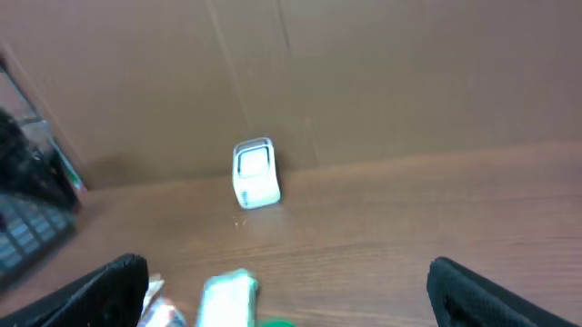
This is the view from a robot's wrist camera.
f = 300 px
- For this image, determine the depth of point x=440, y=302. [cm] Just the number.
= 8.7
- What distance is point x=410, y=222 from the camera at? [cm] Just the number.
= 46.0
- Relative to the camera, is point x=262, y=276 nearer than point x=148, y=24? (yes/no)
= Yes.
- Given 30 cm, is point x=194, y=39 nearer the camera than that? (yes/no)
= No.
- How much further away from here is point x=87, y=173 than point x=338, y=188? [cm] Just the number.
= 35.9
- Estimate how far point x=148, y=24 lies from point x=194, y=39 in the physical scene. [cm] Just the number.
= 11.0
